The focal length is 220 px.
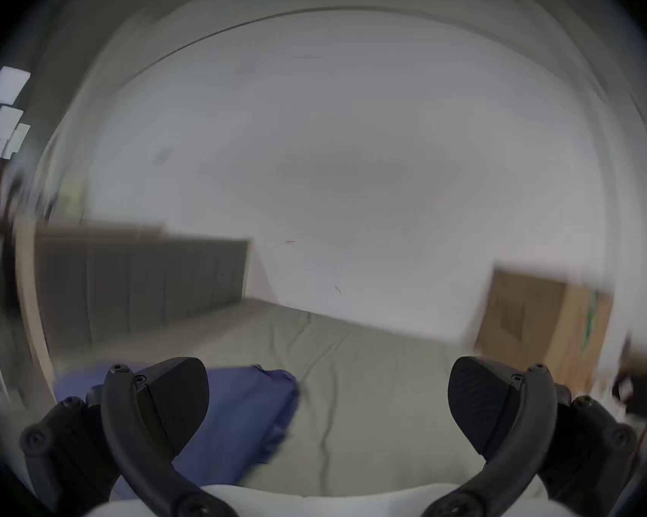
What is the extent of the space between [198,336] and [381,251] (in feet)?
3.279

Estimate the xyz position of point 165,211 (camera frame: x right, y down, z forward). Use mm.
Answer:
(-1345, -395, 1502)

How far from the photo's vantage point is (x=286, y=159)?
130.2 cm

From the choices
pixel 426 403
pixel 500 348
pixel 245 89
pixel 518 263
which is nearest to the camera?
pixel 426 403

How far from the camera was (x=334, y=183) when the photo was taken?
1251 mm

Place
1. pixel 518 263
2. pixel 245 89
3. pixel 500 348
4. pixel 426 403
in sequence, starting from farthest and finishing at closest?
pixel 245 89 → pixel 518 263 → pixel 500 348 → pixel 426 403

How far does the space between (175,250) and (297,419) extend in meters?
0.708

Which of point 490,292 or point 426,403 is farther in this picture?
point 490,292

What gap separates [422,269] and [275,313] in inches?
33.50

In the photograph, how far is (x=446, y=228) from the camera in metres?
1.130

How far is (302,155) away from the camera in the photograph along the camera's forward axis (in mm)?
1283

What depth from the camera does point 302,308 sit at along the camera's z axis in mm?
1287

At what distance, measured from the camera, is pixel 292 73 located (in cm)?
128.8

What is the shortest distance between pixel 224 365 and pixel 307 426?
288 mm

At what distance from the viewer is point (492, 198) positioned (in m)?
1.059

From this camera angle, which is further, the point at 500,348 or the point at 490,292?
the point at 490,292

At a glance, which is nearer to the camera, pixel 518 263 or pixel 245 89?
pixel 518 263

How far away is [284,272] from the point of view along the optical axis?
4.299 ft

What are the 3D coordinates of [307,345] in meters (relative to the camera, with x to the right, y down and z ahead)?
(-0.068, 0.355, 0.842)

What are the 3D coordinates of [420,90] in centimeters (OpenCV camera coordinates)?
(68.4, -119.7, 113.4)

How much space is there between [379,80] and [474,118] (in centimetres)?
73.3

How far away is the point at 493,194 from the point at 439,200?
15.93 inches

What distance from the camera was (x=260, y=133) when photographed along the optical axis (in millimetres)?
1330
